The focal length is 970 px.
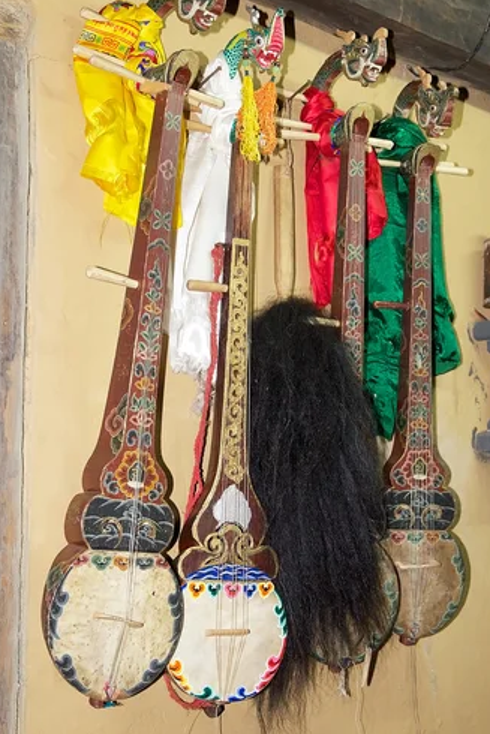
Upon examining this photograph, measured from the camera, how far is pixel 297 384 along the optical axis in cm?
178

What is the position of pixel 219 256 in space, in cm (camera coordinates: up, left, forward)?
(20, 5, 177)

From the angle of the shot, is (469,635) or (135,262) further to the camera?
(469,635)

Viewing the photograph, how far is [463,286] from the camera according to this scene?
8.00 ft

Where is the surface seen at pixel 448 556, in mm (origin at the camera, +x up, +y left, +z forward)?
(-392, -421, 1996)

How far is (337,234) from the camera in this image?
193cm

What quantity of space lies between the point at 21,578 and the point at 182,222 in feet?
2.34

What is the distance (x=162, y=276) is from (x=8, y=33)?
50 cm

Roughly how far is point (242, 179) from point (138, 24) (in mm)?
329

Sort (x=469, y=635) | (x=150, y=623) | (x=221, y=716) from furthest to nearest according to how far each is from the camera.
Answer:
(x=469, y=635)
(x=221, y=716)
(x=150, y=623)

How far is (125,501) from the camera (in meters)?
1.58

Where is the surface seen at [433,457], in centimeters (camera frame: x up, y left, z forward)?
(-19, -39, 201)

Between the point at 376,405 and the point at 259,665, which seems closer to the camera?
the point at 259,665

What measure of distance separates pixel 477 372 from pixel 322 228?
650mm

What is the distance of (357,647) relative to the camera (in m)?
1.81

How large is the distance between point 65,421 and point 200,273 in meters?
0.37

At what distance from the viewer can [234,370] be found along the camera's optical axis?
1.72 meters

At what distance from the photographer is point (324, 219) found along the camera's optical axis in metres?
2.05

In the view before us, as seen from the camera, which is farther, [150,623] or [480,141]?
[480,141]

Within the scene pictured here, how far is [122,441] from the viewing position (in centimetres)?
160

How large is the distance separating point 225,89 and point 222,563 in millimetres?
871

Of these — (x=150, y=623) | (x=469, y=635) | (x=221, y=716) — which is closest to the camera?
(x=150, y=623)

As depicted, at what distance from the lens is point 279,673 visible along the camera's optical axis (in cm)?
178
